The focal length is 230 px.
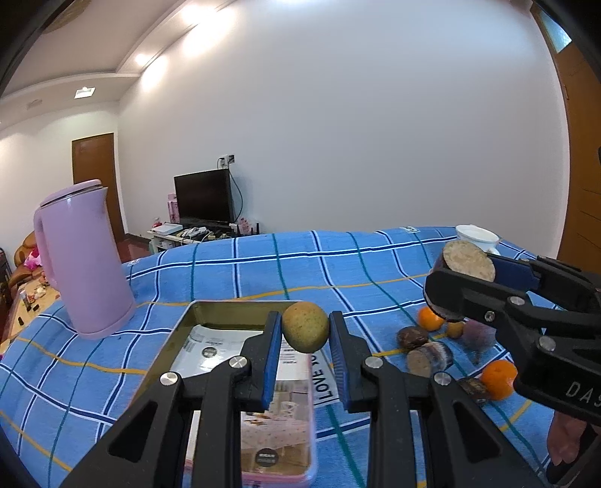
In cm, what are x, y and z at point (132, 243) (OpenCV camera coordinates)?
(-296.3, -26.5, 321.0)

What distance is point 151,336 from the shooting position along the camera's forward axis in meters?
0.26

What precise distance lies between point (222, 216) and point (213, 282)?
1.59 meters

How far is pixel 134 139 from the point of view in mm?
2414

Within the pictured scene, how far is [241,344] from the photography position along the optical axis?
0.26 metres

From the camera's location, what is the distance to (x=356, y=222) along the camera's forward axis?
1.47 metres

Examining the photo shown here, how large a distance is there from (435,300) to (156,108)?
3303 millimetres

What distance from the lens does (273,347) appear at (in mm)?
90

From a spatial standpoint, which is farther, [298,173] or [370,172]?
[298,173]

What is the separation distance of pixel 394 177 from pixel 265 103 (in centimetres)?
107.7

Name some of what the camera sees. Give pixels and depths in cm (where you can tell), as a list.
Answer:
- purple fruit (479, 334): 20.0 cm
- round yellow-green fruit (305, 334): 10.5 cm
- metal tray (225, 306): 27.4 cm
- tall lilac kettle (85, 259)

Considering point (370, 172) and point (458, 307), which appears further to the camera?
point (370, 172)

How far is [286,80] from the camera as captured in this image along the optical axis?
1.29 meters

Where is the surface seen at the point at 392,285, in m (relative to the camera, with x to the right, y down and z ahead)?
(0.157, 0.046, 0.382)

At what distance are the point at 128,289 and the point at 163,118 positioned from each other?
2.75m

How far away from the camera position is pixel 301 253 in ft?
1.40

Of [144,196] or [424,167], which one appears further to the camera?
[144,196]

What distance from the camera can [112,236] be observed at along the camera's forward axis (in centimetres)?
28.3
